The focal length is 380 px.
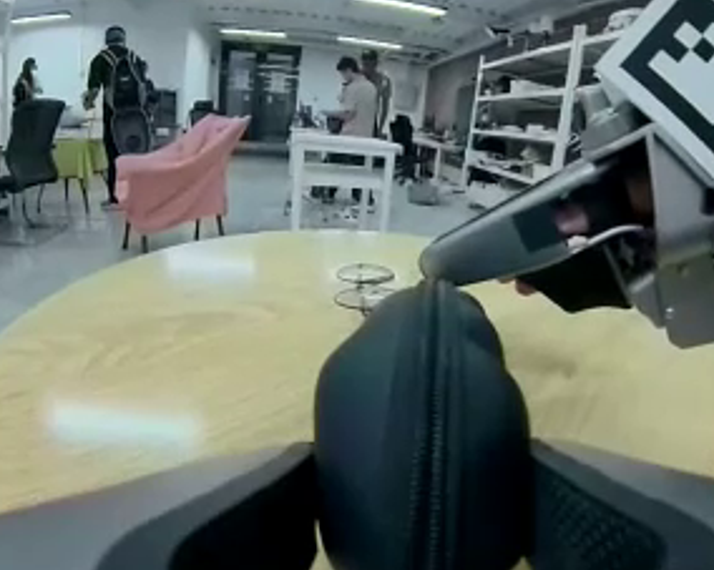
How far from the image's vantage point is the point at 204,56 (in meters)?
5.442

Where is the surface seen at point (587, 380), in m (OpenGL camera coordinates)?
(0.161, -0.071, -0.235)

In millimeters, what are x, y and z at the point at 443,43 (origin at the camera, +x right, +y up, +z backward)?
(1226, 3670, -4979)

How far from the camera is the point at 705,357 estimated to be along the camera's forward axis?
254 mm

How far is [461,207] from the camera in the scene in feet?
15.830

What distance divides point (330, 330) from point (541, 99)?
3966mm

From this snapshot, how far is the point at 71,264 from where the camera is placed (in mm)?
2109

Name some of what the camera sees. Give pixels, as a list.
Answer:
- case (423, 450)

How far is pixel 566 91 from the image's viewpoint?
2.634m

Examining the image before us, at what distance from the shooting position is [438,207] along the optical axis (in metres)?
4.719

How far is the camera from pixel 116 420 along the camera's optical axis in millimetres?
178

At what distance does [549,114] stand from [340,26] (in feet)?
11.099

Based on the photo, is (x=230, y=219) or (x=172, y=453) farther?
(x=230, y=219)

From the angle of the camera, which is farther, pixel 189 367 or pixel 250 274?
pixel 250 274

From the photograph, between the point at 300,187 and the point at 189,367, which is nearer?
the point at 189,367

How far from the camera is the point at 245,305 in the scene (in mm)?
302

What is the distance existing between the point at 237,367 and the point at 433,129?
19.666 feet

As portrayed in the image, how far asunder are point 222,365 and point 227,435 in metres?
0.059
